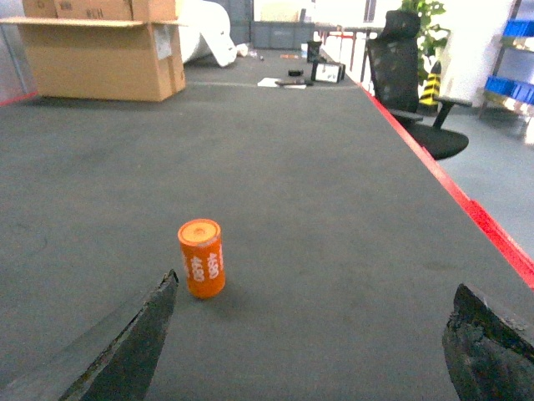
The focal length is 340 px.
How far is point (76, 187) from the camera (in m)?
0.617
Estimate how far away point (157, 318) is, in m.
0.087
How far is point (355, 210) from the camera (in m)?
0.567
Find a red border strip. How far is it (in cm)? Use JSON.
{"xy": [467, 209], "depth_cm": 58.4}
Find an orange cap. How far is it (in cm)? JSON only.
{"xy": [202, 257], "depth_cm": 35.3}
